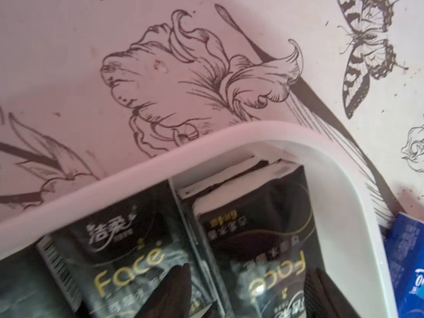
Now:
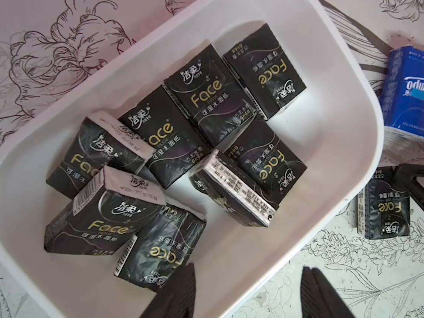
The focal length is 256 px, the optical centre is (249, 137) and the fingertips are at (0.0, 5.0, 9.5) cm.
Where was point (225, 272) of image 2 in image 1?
out of view
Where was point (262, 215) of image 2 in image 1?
out of view
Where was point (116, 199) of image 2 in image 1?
out of view
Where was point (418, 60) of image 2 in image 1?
out of view
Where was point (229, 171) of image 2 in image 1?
out of view
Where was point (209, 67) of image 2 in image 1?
[149, 223]
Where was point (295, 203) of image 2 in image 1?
out of view
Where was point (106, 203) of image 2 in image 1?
out of view
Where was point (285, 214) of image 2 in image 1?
out of view
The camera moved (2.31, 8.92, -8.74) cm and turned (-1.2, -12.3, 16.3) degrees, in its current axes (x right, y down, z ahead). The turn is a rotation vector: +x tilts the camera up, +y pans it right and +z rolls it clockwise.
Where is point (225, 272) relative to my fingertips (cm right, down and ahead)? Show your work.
Match in image 1: out of view, so can't triangulate
Estimated depth: about 19.8 cm
Right of the camera: about -1.9 cm
Down from the camera: about 9.8 cm
Offset = (right, down, depth) - fingertips = (-1.9, 9.8, 19.8) - (0.0, 5.0, 9.5) = (-1.9, 4.8, 10.3) cm
If I closed now, would that point be between the fingertips? no
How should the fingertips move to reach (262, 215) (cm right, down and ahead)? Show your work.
Match in image 1: out of view, so can't triangulate
Estimated depth: about 18.4 cm
Right of the camera: about 0.9 cm
Down from the camera: about 5.3 cm
Offset = (right, down, depth) - fingertips = (0.9, 5.3, 18.4) - (0.0, 5.0, 9.5) = (0.9, 0.3, 8.9) cm
If I closed now, would that point be between the fingertips? no
